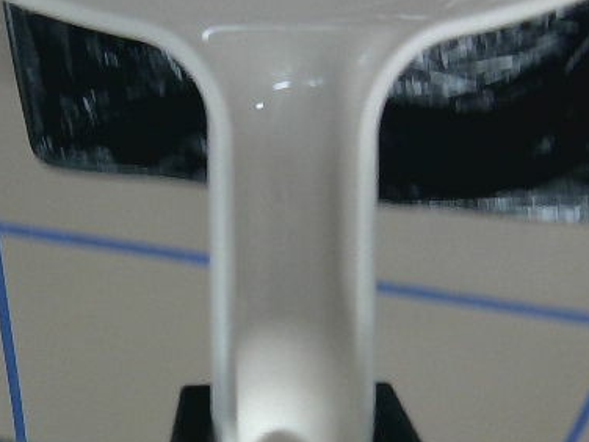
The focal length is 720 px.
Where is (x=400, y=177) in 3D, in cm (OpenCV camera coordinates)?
(5.5, -2.2, 39.2)

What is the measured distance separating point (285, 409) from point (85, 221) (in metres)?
0.39

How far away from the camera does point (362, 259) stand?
0.480ft

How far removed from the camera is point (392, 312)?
20.39 inches

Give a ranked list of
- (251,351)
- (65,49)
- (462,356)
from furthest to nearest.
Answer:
(462,356)
(65,49)
(251,351)

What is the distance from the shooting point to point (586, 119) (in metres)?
0.37

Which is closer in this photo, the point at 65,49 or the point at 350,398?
the point at 350,398

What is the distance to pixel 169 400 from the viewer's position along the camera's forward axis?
1.868 feet

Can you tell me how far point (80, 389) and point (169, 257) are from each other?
0.15 metres

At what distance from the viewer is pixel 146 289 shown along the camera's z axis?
520 millimetres

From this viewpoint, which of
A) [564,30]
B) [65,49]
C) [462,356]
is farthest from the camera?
[462,356]

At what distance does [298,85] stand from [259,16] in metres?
0.02

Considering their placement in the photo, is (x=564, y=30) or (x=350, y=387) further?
(x=564, y=30)

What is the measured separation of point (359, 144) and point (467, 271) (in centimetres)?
37.1

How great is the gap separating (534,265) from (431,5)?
1.211ft

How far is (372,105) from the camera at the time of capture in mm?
146

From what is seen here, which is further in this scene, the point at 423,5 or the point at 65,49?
the point at 65,49

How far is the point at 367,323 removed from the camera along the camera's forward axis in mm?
146

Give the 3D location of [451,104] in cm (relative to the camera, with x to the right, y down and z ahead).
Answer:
(7.8, -5.8, 37.5)

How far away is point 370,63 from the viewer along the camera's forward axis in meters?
0.15

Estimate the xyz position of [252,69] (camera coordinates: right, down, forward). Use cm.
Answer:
(-0.8, -3.0, 14.4)

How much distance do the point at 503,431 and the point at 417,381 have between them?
0.08m

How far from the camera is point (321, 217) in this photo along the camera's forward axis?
5.70 inches
